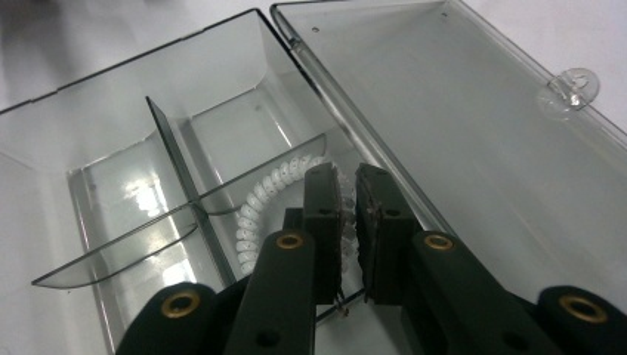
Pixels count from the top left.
3D distance between the spot at pixel (590, 68) and the box near (222, 117): 0.198m
the spot at pixel (65, 210) distance to camera: 0.147m
the box near (222, 117) range from camera: 0.166m
camera-to-spot at pixel (59, 130) distance: 0.134m
measured depth of the spot at pixel (392, 17): 0.195m
deeper object, the spot at pixel (590, 68) vs the spot at pixel (367, 218): the spot at pixel (590, 68)
depth of the spot at pixel (361, 324): 0.121m
